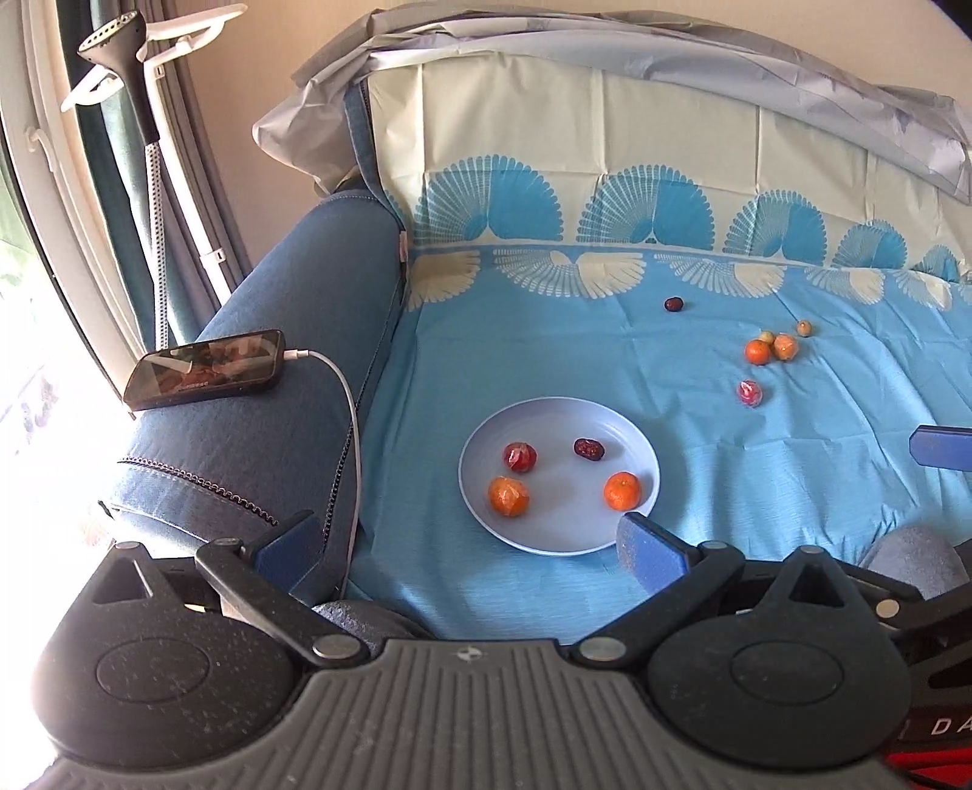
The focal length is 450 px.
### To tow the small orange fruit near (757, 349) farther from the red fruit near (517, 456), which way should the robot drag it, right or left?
right

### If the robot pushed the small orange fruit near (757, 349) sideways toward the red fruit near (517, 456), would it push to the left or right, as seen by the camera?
left

